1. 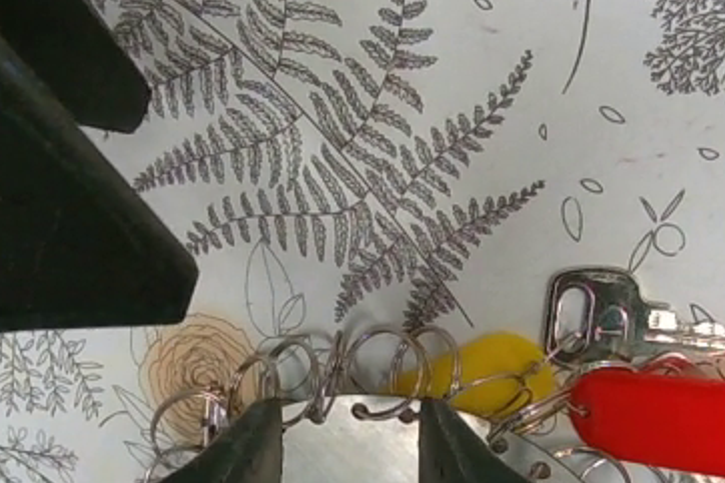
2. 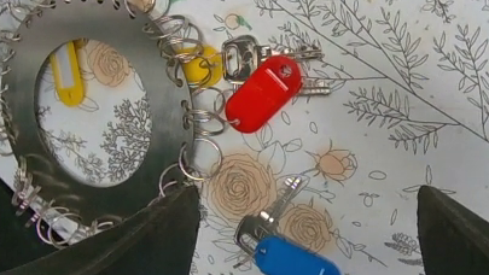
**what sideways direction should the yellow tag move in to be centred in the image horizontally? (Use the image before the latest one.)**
Left

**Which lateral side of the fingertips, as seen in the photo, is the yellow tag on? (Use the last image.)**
Left

